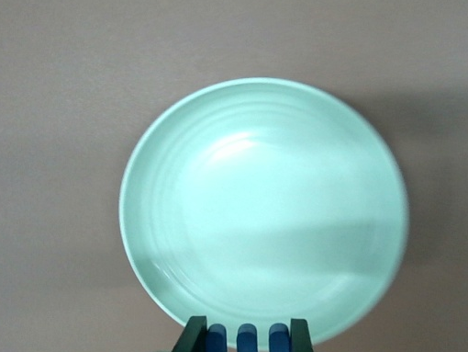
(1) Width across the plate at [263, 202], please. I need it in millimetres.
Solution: The physical width of the plate at [263, 202] comes out to 199 mm.
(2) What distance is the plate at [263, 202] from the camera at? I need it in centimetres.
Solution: Measured from the camera, the plate at [263, 202] is 26.5 cm away.
